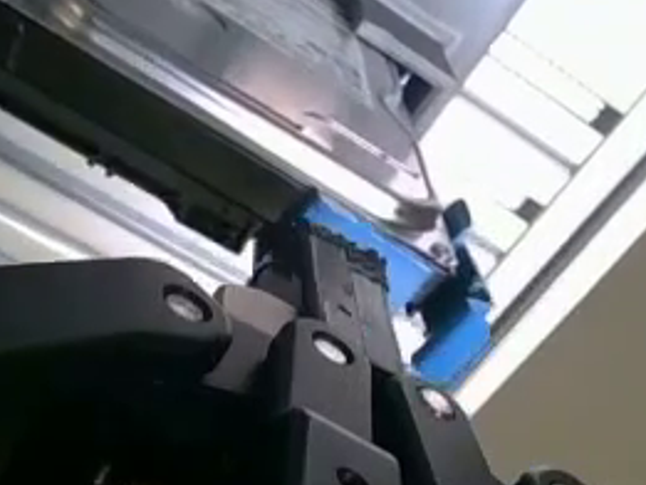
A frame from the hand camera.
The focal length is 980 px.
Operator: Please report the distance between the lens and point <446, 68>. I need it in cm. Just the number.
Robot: 28.3
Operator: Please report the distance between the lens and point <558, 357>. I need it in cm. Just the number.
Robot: 134.3
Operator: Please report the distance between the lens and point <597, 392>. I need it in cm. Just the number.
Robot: 136.8
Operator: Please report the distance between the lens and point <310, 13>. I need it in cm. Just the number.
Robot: 25.9
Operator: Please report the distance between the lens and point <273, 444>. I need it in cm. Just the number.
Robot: 9.8
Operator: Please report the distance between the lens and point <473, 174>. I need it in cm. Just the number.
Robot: 33.9
